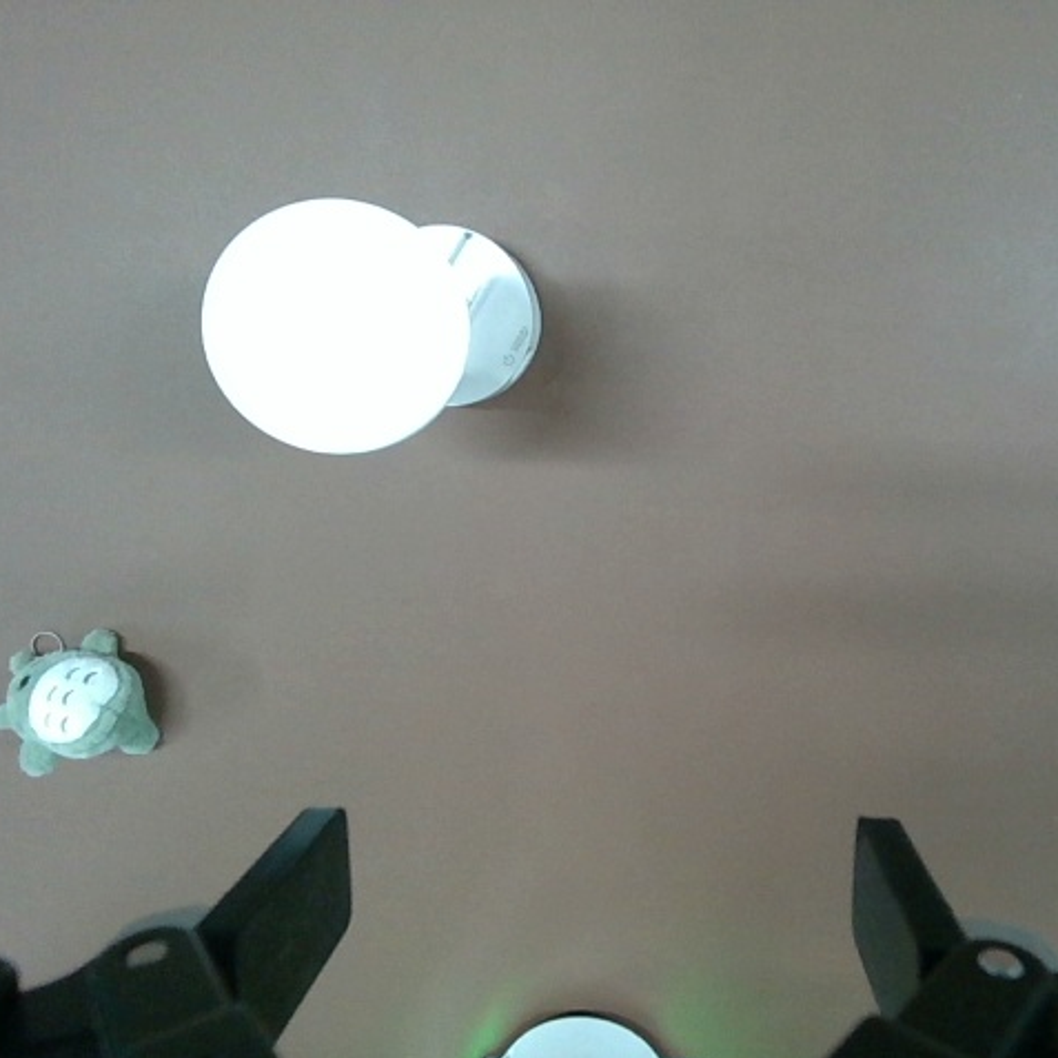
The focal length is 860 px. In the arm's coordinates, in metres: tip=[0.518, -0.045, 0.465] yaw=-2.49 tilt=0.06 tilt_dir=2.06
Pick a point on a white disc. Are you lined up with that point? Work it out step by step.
White disc: at (331, 316)
Going straight down, the gripper lands at: (649, 531)
Offset right in the image: about -0.129 m
Offset up in the image: about 0.130 m
Image right, in the arm's axes = (cos(yaw), sin(yaw)) = (cos(-2.49), sin(-2.49)) = (-0.795, -0.606)
Image up, in the arm's axes = (-sin(yaw), cos(yaw)) = (0.606, -0.795)
Move = offset right * image right + offset up * image up = -0.129 * (-0.795, -0.606) + 0.130 * (0.606, -0.795) = (0.181, -0.025) m
Target = tip + move = (0.518, -0.045) + (0.181, -0.025) = (0.699, -0.070) m
Length of the move = sqrt(0.181^2 + (-0.025)^2) = 0.183 m
Lined up (within 0.02 m)? 0.183 >= 0.02, so no
